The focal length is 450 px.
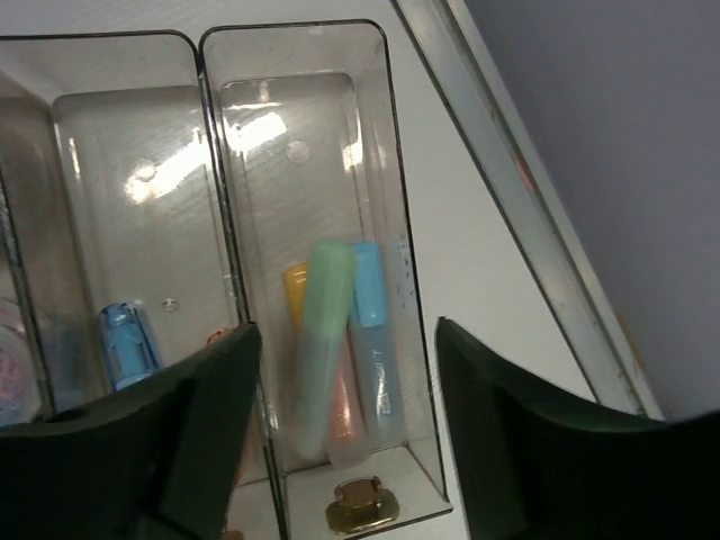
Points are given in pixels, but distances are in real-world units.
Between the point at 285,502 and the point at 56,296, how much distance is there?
15.9 cm

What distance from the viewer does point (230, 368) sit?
0.117 meters

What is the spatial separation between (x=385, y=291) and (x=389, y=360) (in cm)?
4.1

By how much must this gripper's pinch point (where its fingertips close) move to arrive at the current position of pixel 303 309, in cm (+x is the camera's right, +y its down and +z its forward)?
(-2.6, 0.0, 8.6)

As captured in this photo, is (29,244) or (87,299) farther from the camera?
(87,299)

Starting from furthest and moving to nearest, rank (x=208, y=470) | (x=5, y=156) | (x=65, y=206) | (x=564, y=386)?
(x=564, y=386) → (x=65, y=206) → (x=5, y=156) → (x=208, y=470)

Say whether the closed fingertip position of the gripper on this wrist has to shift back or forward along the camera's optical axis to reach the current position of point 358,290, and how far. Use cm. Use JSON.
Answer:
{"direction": "forward", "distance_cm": 9.6}

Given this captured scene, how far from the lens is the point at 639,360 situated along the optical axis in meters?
0.311

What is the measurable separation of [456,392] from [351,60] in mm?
193

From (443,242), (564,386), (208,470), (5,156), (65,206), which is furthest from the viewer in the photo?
(564,386)

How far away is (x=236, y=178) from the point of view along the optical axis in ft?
0.767

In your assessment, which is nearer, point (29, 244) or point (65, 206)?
point (29, 244)

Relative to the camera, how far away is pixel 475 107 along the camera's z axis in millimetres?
269

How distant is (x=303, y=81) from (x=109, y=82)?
0.093 meters

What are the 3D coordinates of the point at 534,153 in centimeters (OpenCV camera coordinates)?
(11.1, -7.7, 28.3)

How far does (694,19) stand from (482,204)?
12.9 centimetres

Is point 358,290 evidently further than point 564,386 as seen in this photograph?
No

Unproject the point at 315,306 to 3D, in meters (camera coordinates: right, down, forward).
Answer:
(-0.024, 0.017, 0.234)

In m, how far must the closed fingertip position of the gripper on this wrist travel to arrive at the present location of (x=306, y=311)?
0.088

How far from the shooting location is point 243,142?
23.3cm

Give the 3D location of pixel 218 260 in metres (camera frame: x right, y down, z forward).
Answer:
(-0.076, -0.007, 0.235)

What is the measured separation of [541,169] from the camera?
0.935 feet

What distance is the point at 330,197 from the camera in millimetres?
247

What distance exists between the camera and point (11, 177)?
0.179m

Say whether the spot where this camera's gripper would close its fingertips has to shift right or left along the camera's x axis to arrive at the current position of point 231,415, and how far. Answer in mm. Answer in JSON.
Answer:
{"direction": "left", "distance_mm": 30}

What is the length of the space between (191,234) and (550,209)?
220mm

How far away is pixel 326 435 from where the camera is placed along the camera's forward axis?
0.793 feet
